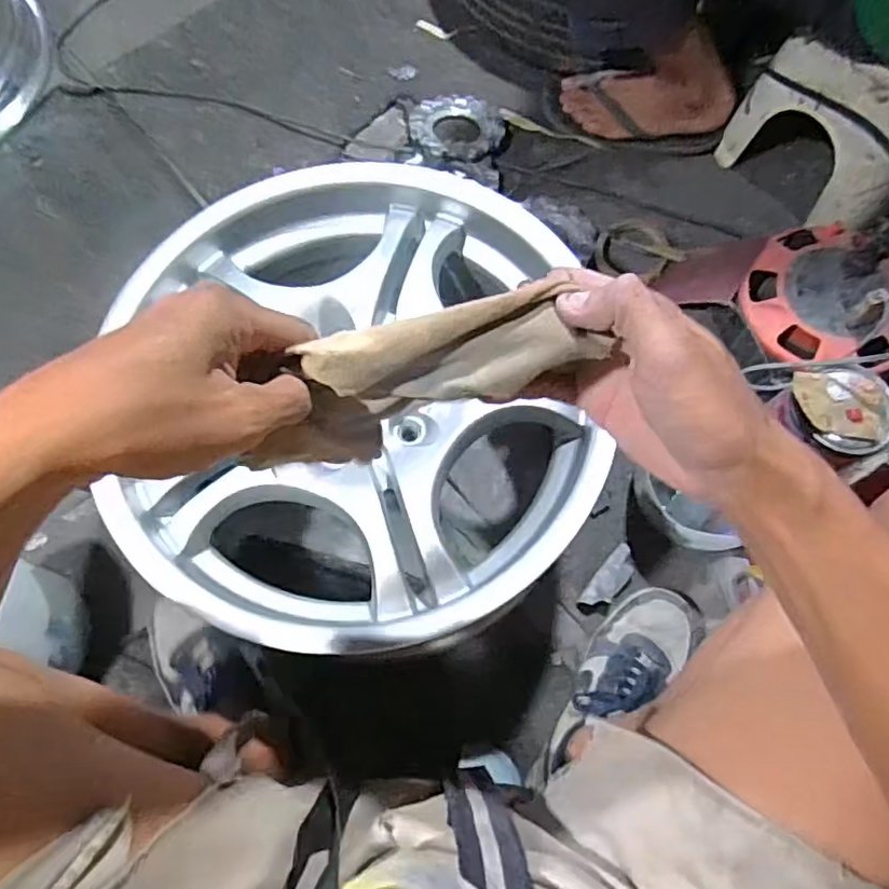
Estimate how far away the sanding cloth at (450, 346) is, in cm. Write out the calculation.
Edges: (298, 360), (575, 289)
Physical size ≈ 13.2 cm
Size in the image = sqrt((575 - 298)^2 + (360 - 289)^2) = 286 px
Focal length ≈ 650 px
Depth = focal length * physical size / size in the image = 650 * 13.2 / 286 = 30.0 cm
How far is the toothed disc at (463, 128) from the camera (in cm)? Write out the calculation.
Edges: (407, 128), (506, 128)
Physical size ≈ 14.4 cm
Size in the image = 506 - 407 = 99 px
Depth = focal length * physical size / size in the image = 650 * 14.4 / 99 = 94.5 cm
